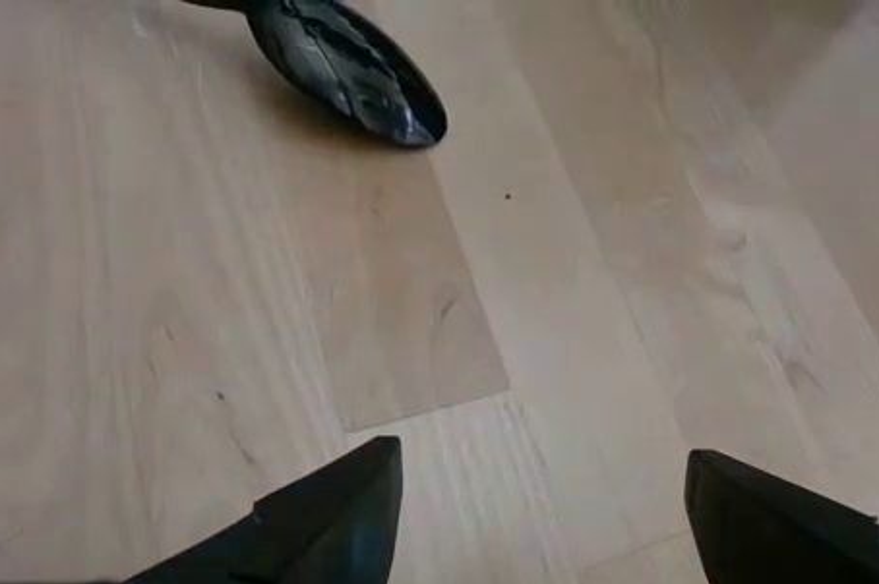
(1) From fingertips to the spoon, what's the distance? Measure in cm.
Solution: Measured at the fingertips, my distance to the spoon is 14.6 centimeters.
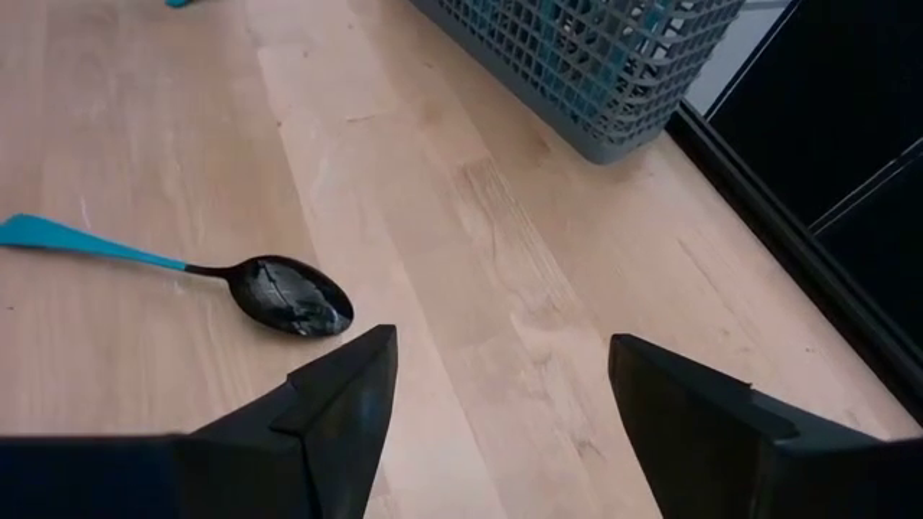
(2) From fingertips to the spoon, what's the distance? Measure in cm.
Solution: Measured at the fingertips, my distance to the spoon is 17.1 centimeters.
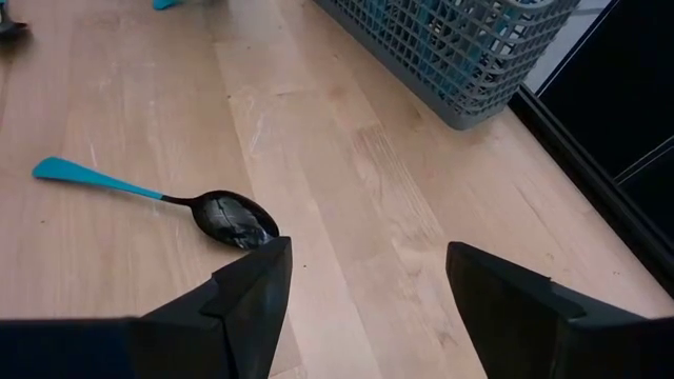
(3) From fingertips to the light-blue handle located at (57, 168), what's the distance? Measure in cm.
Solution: Measured at the fingertips, my distance to the light-blue handle located at (57, 168) is 27.6 centimeters.
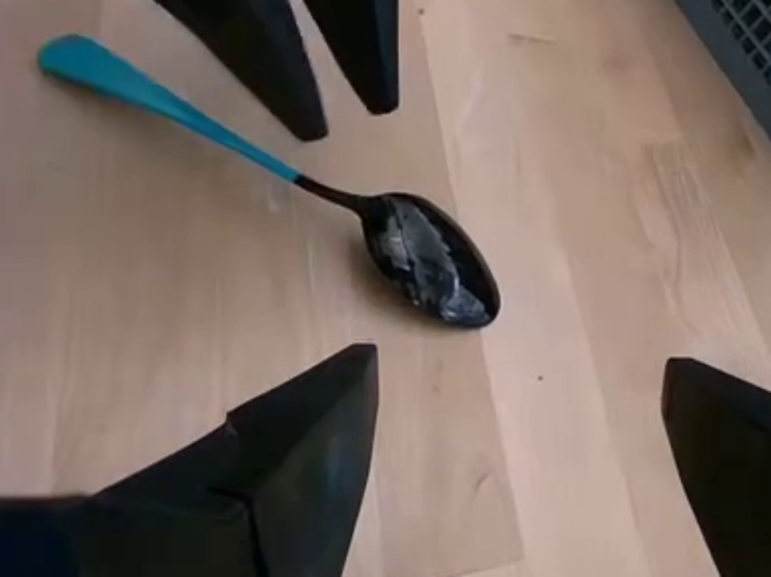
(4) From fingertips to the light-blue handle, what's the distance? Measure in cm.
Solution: Measured at the fingertips, my distance to the light-blue handle is 22.2 centimeters.
